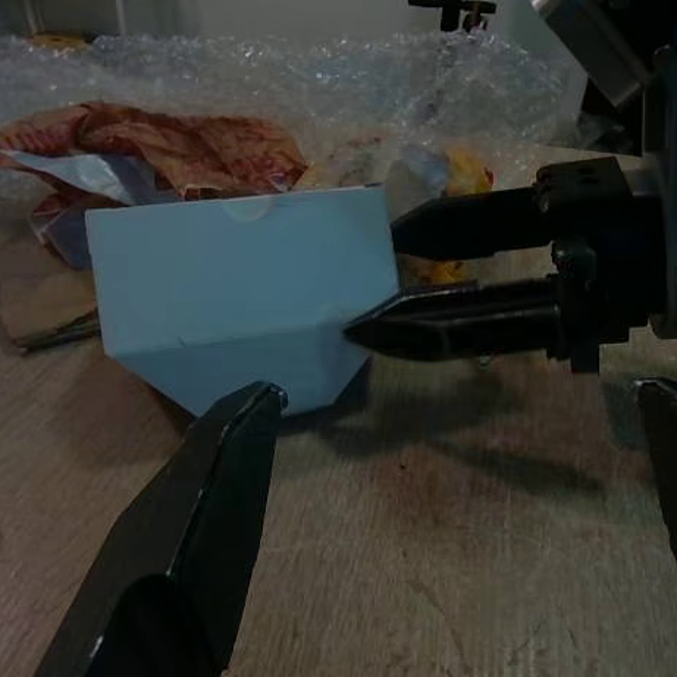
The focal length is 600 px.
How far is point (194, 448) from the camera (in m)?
0.08
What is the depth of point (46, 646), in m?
0.15
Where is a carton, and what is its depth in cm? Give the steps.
Position in the image: (235, 287)
Opposite edges: (100, 320), (396, 294)
Size in the image = √((396 − 100)² + (320 − 294)²) = 297 px
Physical size ≈ 9.5 cm
Distance from the camera = focal length × physical size ÷ size in the image = 600 × 9.5 ÷ 297 = 19.2 cm
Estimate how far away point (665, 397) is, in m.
0.10
